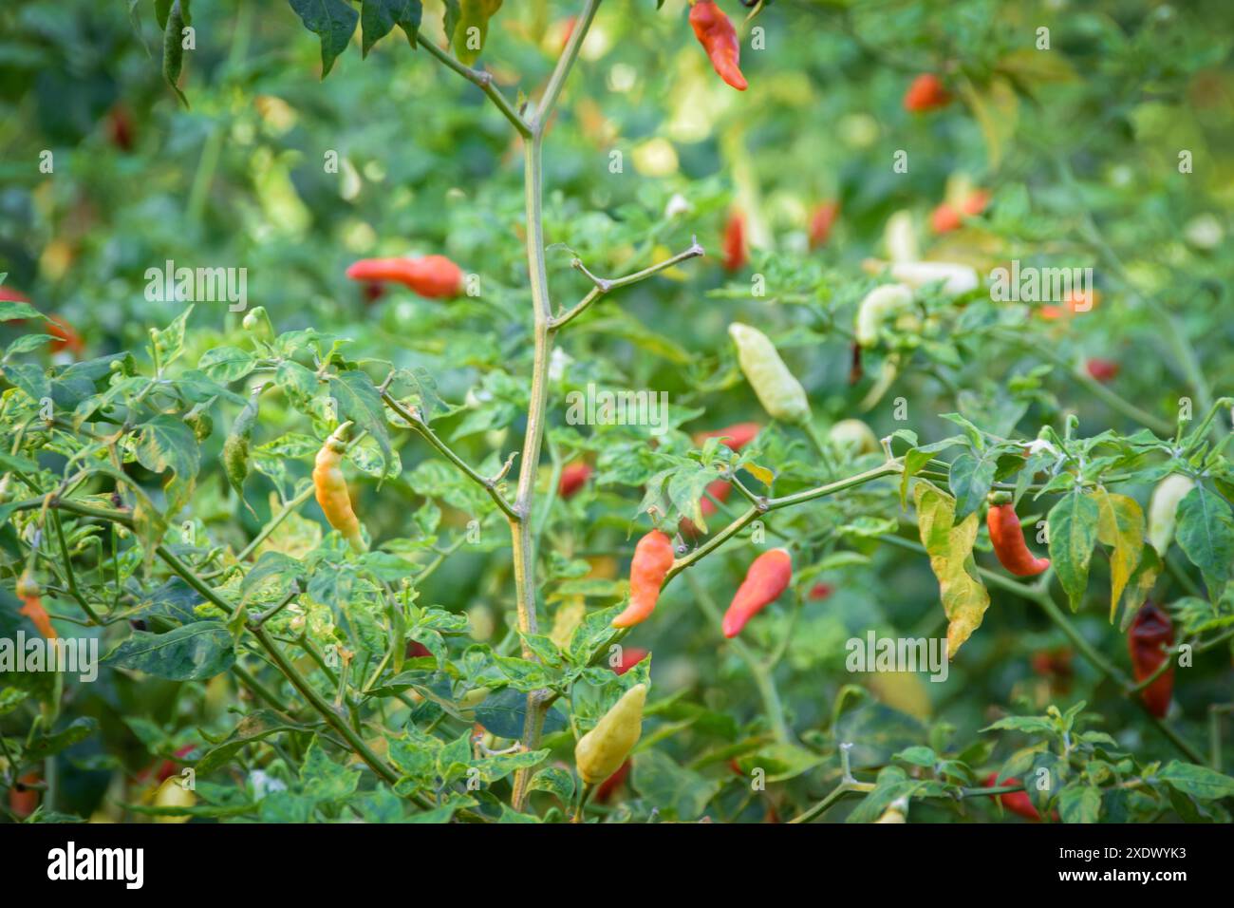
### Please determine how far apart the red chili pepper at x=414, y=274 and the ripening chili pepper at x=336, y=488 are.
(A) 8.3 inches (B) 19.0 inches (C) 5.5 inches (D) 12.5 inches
A

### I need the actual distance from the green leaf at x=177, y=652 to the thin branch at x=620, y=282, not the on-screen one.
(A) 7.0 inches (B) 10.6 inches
A

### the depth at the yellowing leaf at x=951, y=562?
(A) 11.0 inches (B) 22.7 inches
B

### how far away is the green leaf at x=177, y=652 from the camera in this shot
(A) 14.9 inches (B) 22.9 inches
B

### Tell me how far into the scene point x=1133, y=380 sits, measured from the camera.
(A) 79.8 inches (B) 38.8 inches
B

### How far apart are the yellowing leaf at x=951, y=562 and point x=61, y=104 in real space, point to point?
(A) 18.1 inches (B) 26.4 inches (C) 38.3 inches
B

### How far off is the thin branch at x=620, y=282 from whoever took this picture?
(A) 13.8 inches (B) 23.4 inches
B

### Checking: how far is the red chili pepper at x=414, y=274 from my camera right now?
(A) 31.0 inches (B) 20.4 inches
A

